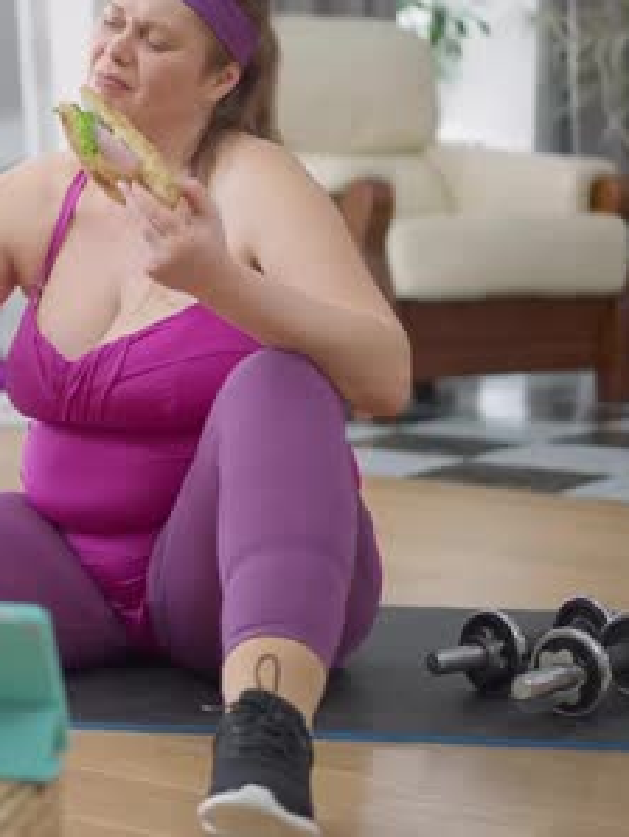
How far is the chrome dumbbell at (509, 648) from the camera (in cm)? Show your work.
Edges: (439, 675), (586, 597)
Actual size: about 16.5 cm
Size in the image = sqrt((586 - 439)^2 + (675 - 597)^2) = 166 px
Focal length: about 2350 px
Distance from the camera = focal length * actual size / size in the image = 2350 * 16.5 / 166 = 233.6 cm
